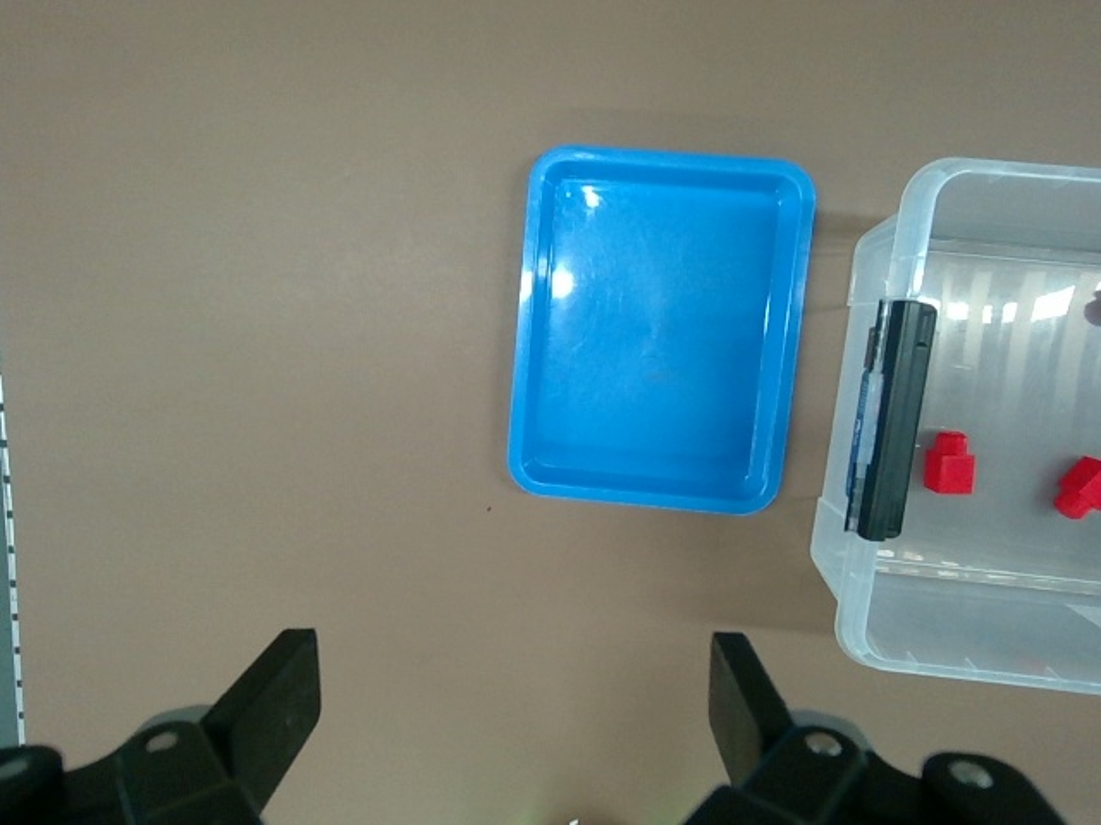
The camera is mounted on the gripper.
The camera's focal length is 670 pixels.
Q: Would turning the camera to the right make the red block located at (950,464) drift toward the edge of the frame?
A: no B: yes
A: A
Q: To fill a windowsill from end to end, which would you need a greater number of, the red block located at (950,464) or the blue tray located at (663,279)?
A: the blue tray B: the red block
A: B
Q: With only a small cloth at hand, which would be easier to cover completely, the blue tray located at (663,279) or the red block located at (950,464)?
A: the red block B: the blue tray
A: A
